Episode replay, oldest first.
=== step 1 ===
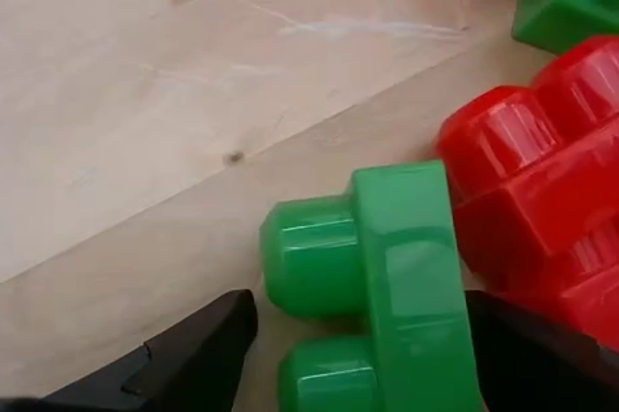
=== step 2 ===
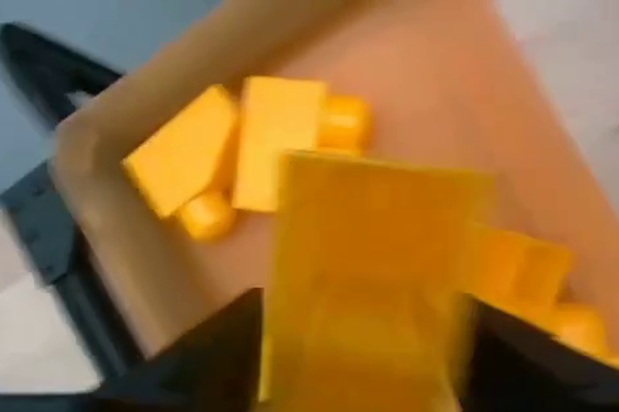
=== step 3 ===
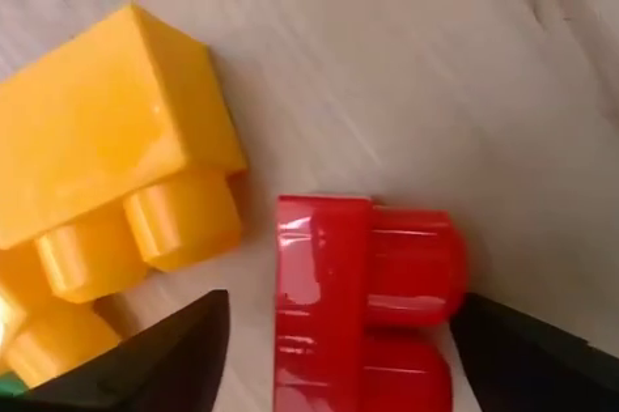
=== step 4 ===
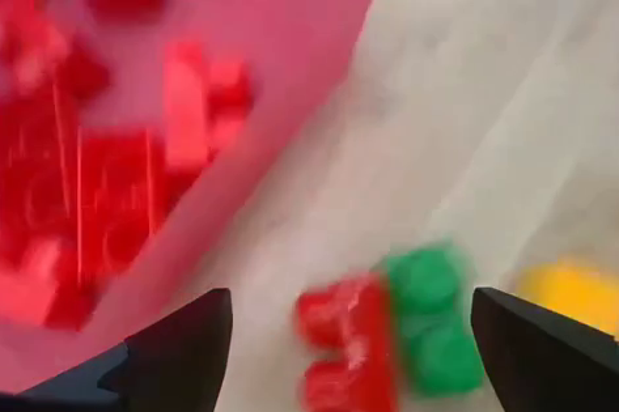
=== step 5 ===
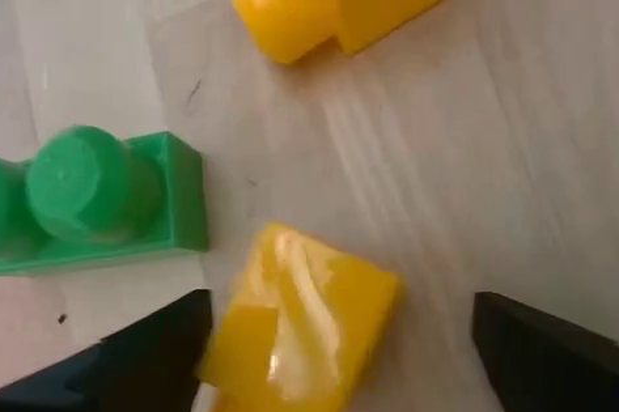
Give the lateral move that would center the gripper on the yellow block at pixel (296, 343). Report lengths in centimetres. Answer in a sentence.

The lateral shift required before the jaws line up with the yellow block at pixel (296, 343) is 1.3 cm left.

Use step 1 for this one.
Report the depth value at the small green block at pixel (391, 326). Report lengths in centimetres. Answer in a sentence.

Relative to the camera, the small green block at pixel (391, 326) sits at a depth of 7.4 cm.

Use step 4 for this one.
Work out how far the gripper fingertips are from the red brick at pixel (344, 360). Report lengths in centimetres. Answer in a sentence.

The red brick at pixel (344, 360) lies roughly 6.9 cm from the fingertips.

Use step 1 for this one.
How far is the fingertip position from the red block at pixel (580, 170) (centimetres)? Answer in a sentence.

The Euclidean distance from the gripper fingertips to the red block at pixel (580, 170) is 6.1 cm.

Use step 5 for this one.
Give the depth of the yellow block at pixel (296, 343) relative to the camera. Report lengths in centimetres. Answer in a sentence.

The camera is separated from the yellow block at pixel (296, 343) by 8.2 cm.

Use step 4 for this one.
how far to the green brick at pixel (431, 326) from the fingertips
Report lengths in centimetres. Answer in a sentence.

The straight-line distance between the gripper tips and the green brick at pixel (431, 326) is 6.8 cm.

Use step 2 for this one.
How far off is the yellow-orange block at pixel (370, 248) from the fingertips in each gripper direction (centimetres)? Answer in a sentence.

Relative to the jaws and in their own frame, the yellow-orange block at pixel (370, 248) is 0.2 cm right, 2.6 cm up and 2.2 cm back.

